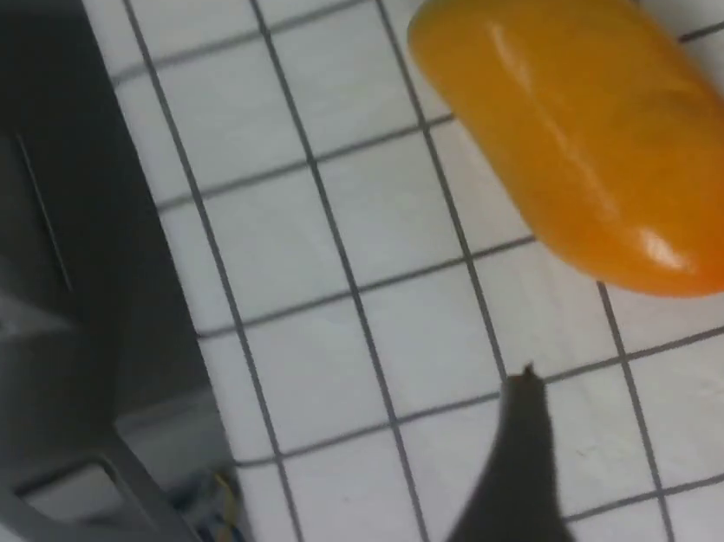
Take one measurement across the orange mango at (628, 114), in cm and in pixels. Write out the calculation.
Physical span ≈ 6.5 cm
Endpoints: (510, 196), (696, 68)
Span in the image = √((696 − 510)² + (196 − 68)²) = 226 px
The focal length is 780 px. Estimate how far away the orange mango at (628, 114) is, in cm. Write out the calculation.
Depth = focal length × physical span / span in the image = 780 × 6.5 / 226 = 22.4 cm
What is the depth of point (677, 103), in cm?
22.1
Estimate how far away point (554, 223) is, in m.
0.233
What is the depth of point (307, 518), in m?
0.273
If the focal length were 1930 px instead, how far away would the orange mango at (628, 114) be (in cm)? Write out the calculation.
Depth = focal length × physical span / span in the image = 1930 × 6.5 / 226 = 55.5 cm
